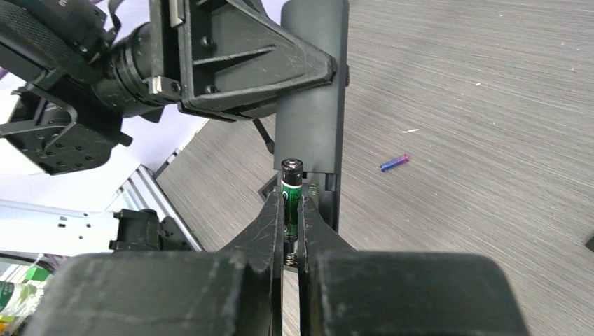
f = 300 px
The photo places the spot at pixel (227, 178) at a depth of 24 inches.
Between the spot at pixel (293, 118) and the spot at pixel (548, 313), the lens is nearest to the spot at pixel (293, 118).
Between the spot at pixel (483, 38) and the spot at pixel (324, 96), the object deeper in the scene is the spot at pixel (483, 38).
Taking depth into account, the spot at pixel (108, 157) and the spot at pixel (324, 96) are 9 inches apart.
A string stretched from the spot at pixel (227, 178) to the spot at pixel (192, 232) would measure 5 inches.
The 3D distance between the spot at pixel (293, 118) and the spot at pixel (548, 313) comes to 14 inches.
